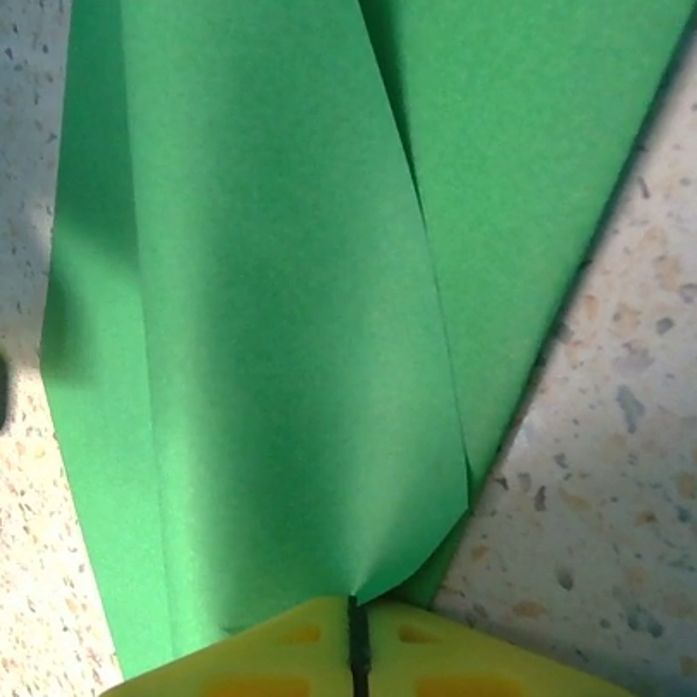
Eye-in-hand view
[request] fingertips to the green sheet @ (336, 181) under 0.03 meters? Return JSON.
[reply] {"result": false}
